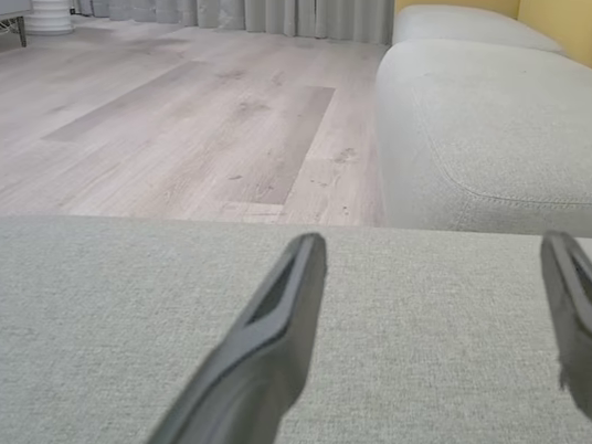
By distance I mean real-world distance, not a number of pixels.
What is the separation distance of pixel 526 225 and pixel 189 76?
81.47 inches

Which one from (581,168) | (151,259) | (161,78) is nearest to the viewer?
(151,259)

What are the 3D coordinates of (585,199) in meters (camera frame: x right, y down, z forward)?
(0.318, -0.025, 0.547)

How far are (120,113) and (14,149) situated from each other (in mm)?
391

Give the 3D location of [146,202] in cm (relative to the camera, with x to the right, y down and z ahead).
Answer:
(-32.2, -4.5, 131.0)

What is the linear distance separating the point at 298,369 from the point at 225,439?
0.020 metres

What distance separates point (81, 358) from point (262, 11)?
3.542m

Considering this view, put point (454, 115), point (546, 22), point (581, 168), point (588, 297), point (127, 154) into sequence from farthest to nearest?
point (546, 22), point (127, 154), point (454, 115), point (581, 168), point (588, 297)

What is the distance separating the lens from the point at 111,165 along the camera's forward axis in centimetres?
150.2

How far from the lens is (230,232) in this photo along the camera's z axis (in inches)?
16.60

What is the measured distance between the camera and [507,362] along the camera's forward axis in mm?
254

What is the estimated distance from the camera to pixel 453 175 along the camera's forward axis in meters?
0.621

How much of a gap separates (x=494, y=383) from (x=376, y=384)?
0.056 m

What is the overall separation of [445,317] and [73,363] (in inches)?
7.21

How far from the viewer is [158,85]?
2.242 meters

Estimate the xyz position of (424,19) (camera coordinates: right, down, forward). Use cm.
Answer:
(48.8, -78.9, 201.8)

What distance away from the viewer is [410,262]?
0.358m

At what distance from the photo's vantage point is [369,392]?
9.69 inches

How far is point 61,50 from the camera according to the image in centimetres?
274.5

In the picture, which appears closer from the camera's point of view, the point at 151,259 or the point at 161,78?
the point at 151,259

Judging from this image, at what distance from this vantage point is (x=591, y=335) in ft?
0.240

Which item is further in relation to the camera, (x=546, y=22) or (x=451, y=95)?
(x=546, y=22)

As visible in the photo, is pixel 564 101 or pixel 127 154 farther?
pixel 127 154
